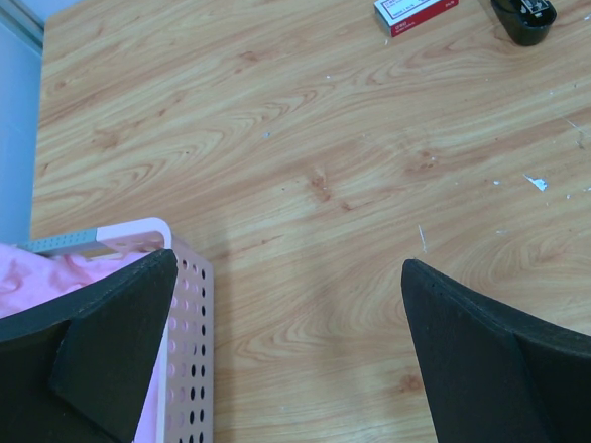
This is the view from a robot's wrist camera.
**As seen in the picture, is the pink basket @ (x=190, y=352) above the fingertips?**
no

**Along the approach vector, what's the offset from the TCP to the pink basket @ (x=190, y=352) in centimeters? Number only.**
2.0

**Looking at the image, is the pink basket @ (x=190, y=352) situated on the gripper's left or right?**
left

